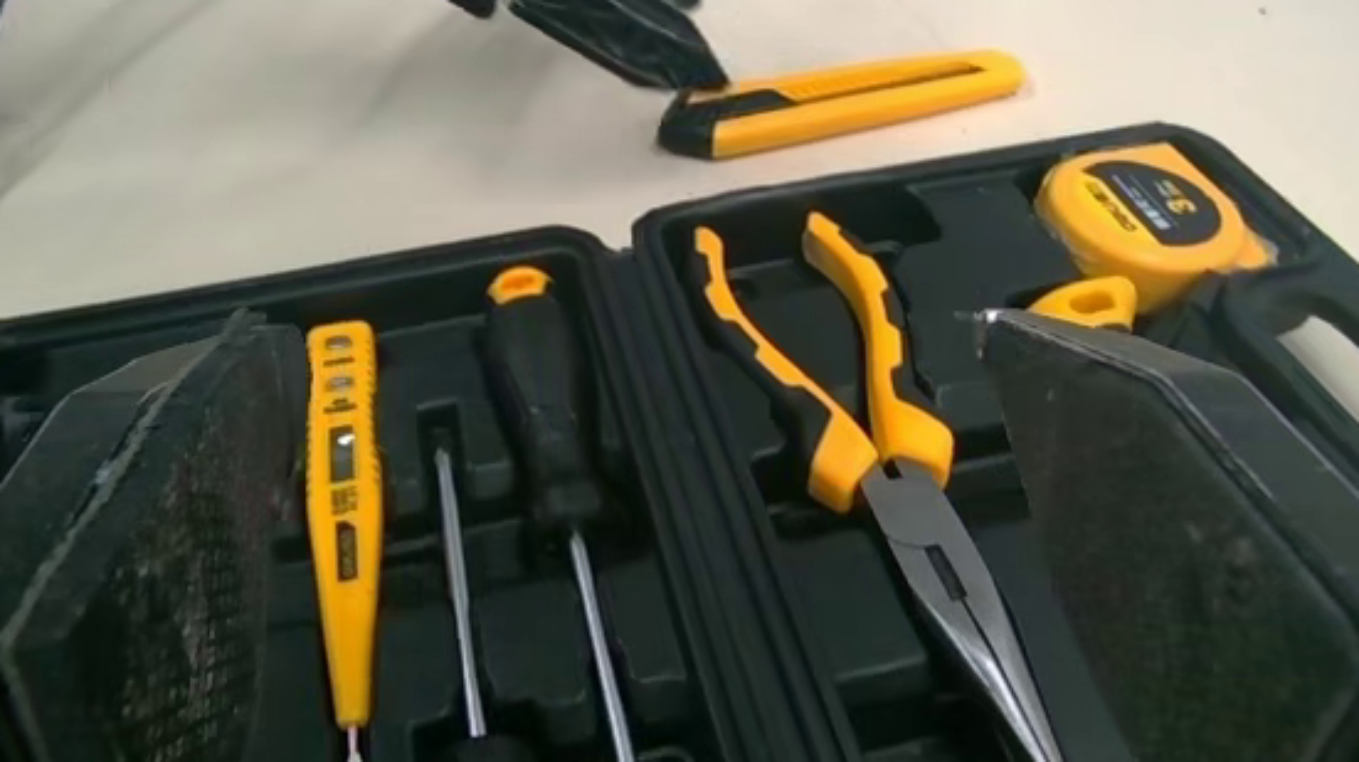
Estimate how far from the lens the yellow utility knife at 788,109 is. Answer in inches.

Somewhere near 14.0in.

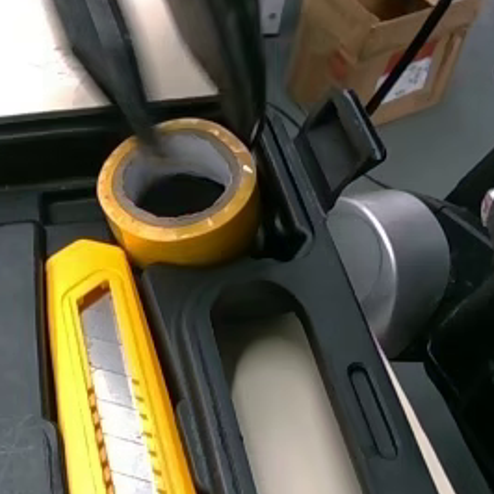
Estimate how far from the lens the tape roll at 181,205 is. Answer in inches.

Somewhere near 9.3in.

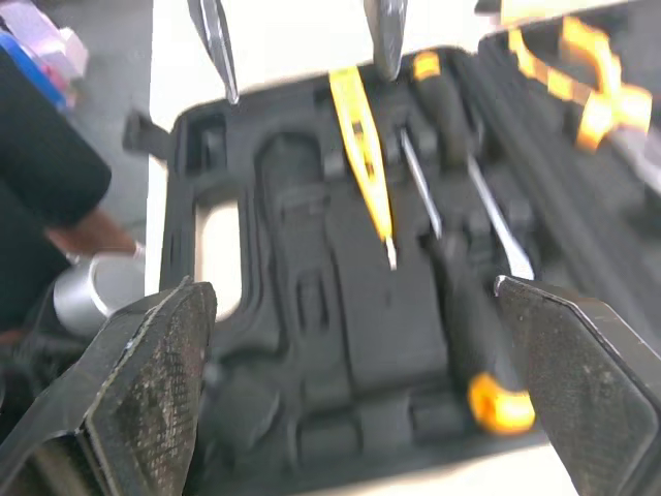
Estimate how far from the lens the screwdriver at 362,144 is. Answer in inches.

Somewhere near 8.9in.

